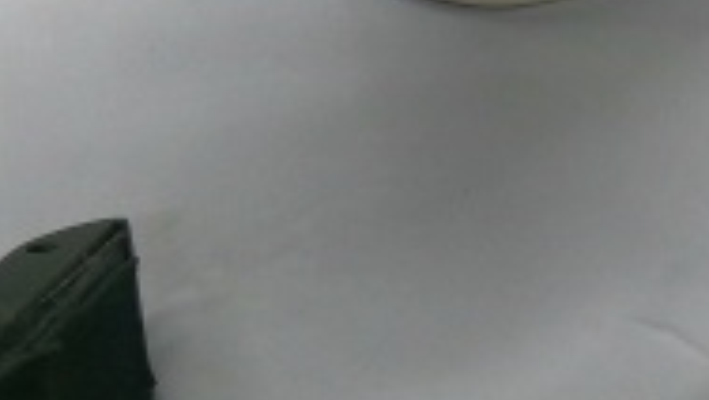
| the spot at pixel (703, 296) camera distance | 10.4 cm. |
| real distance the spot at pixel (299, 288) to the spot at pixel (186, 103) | 3.5 cm. |
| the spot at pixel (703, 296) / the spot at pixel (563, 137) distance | 3.0 cm. |
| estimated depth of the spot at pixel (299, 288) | 10.9 cm. |
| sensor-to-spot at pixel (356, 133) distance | 12.1 cm. |
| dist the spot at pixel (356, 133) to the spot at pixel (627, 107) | 4.0 cm. |
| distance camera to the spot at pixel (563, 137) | 11.8 cm. |
